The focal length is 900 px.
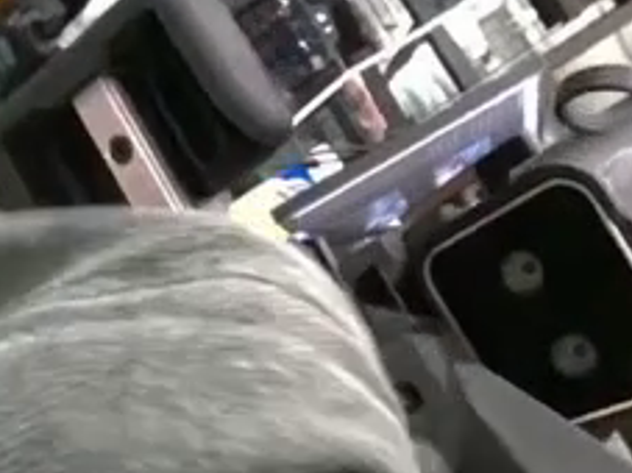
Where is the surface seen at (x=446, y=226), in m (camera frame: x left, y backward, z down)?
(-0.029, -0.203, -0.002)

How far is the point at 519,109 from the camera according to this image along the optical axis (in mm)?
1207

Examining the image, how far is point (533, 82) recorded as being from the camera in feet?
3.890

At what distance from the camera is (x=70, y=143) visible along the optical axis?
21.0 cm

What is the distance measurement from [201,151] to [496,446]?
0.138 metres

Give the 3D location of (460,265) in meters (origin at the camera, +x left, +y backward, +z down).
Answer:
(-0.032, -0.200, 0.007)

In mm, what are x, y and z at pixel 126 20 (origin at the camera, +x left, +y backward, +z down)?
(43, -202, -49)

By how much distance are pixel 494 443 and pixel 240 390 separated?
0.080 feet

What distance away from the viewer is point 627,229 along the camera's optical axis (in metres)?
0.183

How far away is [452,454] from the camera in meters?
0.091

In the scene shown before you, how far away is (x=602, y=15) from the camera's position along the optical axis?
323.6cm

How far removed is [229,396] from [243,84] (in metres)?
0.137

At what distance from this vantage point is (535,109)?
1.212 m

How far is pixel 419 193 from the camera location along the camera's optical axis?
1.226 m

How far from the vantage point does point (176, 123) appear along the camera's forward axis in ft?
0.676
